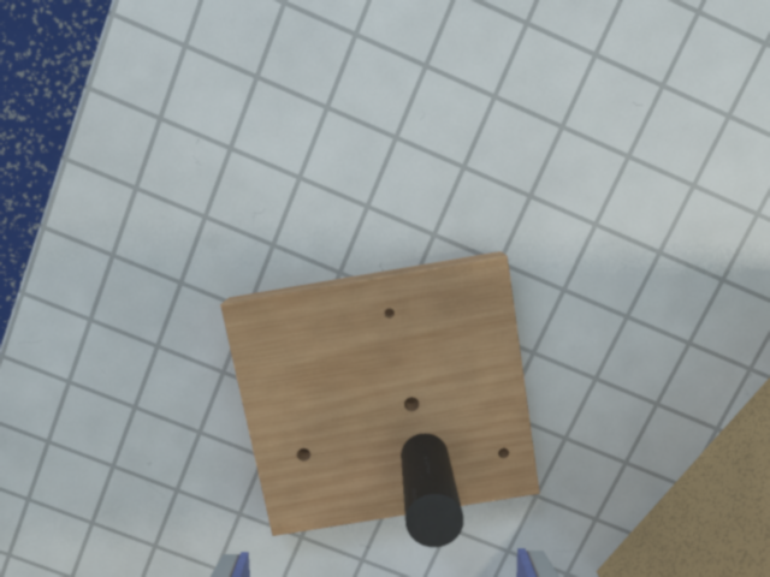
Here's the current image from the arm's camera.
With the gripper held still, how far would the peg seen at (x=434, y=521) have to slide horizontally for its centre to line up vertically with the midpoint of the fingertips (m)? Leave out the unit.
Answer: 0.028
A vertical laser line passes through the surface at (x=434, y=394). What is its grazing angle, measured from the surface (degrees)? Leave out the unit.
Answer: 90
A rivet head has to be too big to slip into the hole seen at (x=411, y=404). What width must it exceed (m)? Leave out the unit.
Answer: 0.007
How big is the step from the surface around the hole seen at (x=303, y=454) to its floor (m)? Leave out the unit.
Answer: 0.009
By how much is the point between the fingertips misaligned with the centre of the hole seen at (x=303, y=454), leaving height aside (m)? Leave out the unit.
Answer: 0.042
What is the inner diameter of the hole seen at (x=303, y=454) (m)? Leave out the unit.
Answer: 0.007
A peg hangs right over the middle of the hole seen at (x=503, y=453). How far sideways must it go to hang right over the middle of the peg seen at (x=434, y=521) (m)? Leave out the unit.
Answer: 0.037
